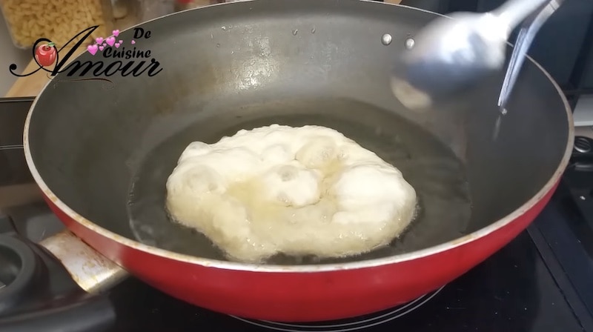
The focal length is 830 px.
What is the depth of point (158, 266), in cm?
34.7
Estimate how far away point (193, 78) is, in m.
0.537
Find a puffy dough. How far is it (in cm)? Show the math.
Pixel: (288, 193)
Edge pixels: (168, 187), (415, 202)
Apparent size = √((415 - 168)² + (202 - 187)²) = 247 px
Physical size ≈ 13.5 cm
Depth = focal length × physical size / apparent size = 830 × 13.5 / 247 = 45.4 cm
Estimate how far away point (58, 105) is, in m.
0.453
